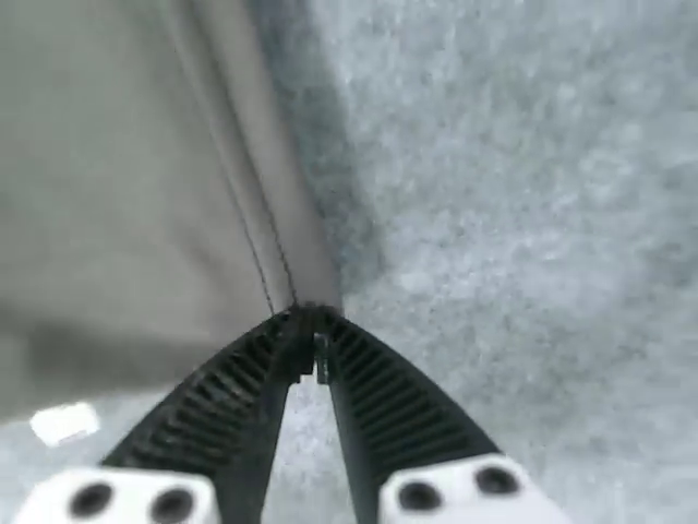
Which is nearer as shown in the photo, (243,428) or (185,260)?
(243,428)

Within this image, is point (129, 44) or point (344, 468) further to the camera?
point (344, 468)

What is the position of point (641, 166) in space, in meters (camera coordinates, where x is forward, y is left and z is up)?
(0.124, -0.075, 0.022)

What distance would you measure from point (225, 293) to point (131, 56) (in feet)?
0.21

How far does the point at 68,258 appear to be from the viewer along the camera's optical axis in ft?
0.45

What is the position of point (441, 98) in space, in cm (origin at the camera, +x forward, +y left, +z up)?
(11.8, -2.3, 3.7)

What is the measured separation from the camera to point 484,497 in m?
0.07

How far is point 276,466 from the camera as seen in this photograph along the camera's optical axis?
0.550ft

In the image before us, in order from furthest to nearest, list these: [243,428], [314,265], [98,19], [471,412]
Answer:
[471,412] → [314,265] → [98,19] → [243,428]

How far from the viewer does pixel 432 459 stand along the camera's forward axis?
0.08m

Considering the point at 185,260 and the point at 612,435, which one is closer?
the point at 185,260

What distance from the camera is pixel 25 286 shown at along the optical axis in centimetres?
13.9

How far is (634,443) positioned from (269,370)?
0.426 ft

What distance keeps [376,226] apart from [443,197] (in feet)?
0.06

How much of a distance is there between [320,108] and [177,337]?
7.8 centimetres

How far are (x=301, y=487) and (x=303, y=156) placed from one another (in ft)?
0.38

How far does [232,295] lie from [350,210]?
0.136ft

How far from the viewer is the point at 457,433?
8.7 cm

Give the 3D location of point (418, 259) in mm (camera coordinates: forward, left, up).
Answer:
(136, -21, -1)

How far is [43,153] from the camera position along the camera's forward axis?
0.12m

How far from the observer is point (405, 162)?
0.12 m

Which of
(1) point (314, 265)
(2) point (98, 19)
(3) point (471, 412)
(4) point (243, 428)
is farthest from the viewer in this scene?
(3) point (471, 412)

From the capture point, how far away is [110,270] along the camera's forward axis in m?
0.14
